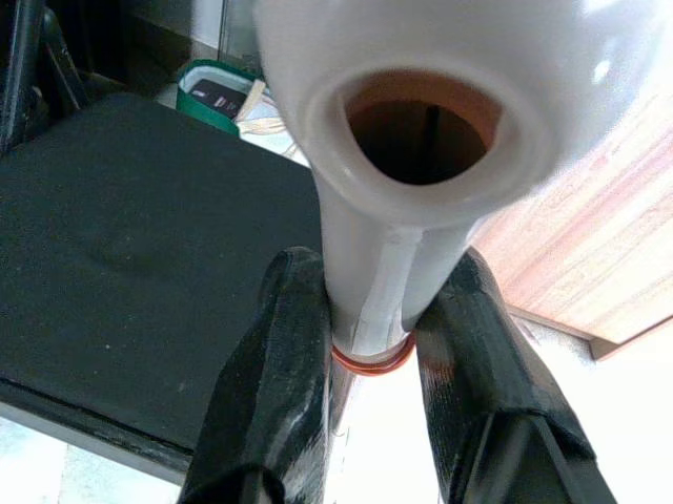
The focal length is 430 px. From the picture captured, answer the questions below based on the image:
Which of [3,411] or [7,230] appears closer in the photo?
[3,411]

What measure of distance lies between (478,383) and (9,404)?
0.35 meters

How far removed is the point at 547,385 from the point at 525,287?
932 millimetres

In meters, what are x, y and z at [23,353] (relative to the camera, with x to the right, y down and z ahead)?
(-0.233, 0.074, 0.310)

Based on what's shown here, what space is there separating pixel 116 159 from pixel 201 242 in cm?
14.0

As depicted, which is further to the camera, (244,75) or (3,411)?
(244,75)

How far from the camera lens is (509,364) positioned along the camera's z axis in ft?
0.20

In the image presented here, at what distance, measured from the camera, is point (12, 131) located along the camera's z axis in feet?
1.40

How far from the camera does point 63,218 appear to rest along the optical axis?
0.39 metres

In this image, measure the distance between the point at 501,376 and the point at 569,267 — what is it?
0.90 m

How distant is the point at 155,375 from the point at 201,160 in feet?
0.86

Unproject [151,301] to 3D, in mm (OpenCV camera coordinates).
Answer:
(-163, 43, 365)

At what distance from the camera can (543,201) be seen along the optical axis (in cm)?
74.2

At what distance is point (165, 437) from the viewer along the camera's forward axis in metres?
0.31

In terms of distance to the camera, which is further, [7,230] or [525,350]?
[7,230]

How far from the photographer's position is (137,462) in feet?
1.00

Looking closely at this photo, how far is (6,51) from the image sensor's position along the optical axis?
0.42 metres

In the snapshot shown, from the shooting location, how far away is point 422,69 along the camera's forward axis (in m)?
0.05

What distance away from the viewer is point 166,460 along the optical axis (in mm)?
300

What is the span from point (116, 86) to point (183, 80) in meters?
0.23

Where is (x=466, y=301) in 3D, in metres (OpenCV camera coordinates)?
(0.021, 0.009, 0.073)

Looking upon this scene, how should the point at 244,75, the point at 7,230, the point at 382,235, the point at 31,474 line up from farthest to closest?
1. the point at 244,75
2. the point at 31,474
3. the point at 7,230
4. the point at 382,235

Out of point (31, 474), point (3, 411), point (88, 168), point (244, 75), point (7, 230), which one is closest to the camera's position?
point (3, 411)
